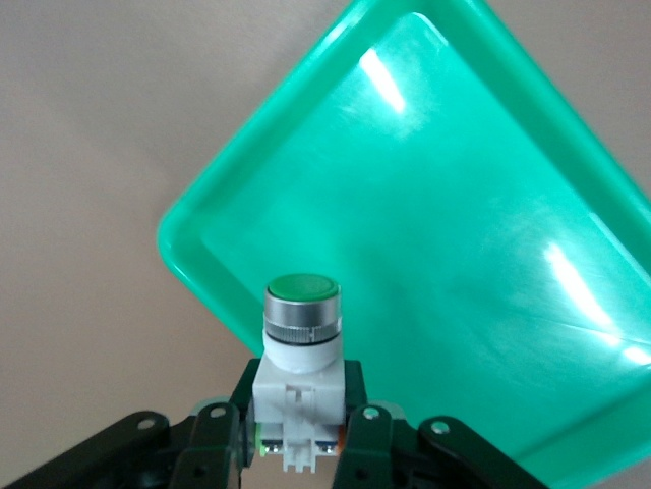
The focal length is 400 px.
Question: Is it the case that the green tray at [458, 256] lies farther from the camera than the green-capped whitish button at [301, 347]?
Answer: Yep.

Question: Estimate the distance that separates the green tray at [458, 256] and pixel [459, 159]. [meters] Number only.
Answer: 0.064

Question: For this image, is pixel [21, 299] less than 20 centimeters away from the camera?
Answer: Nope.

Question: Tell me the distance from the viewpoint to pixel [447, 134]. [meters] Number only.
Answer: 0.245

